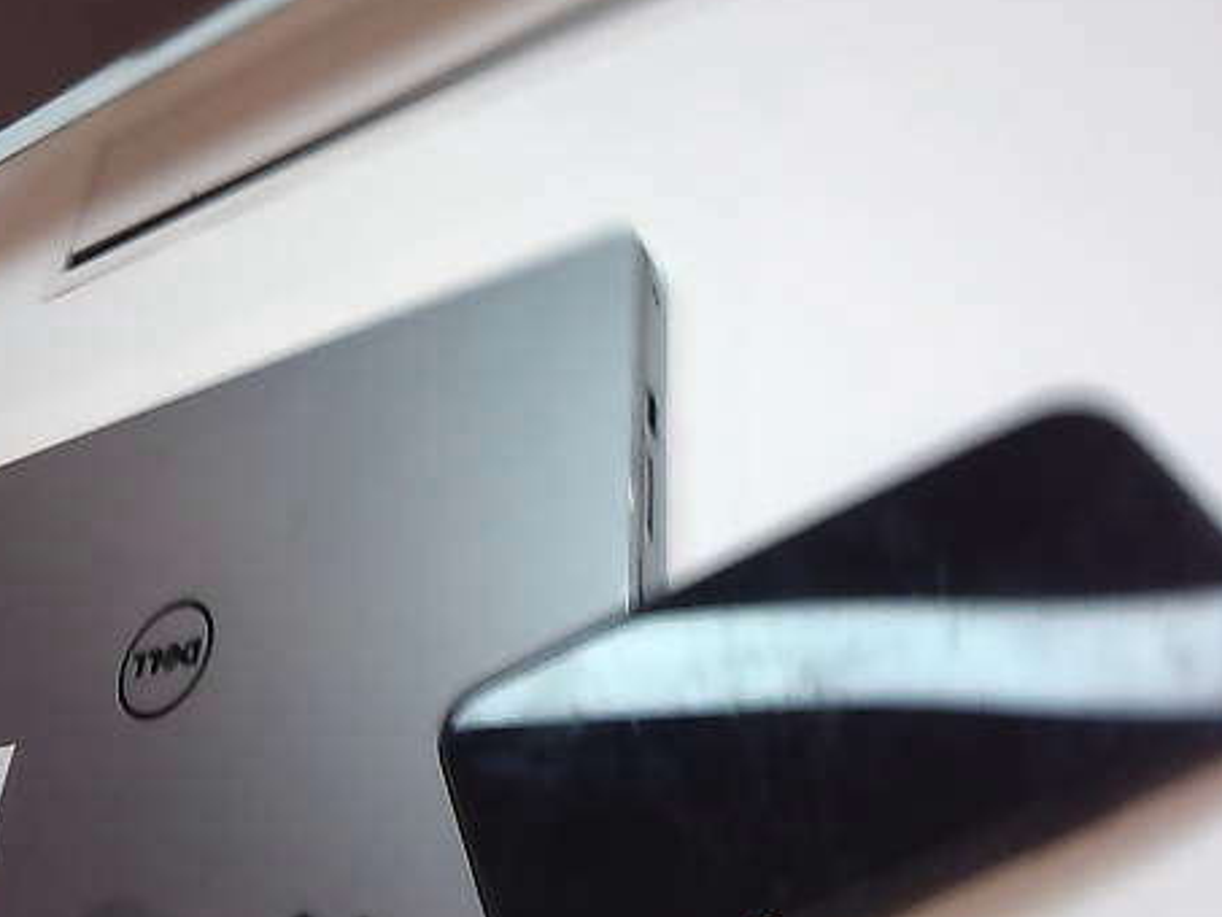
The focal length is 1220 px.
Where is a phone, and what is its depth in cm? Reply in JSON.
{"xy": [883, 702], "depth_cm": 24.7}
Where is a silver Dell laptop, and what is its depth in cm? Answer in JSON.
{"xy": [200, 627], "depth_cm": 38.0}
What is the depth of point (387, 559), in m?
0.347
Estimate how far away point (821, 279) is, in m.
0.336
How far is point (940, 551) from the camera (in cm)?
26.0
